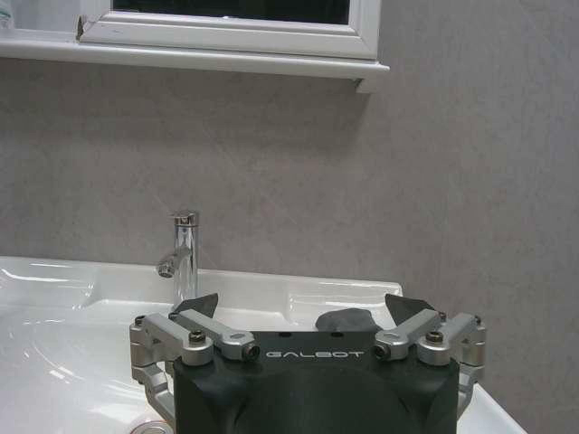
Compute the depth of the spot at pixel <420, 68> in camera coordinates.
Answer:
26.3 inches
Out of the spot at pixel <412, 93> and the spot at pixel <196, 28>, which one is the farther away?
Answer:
the spot at pixel <412, 93>
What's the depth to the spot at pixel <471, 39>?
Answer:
26.0 inches
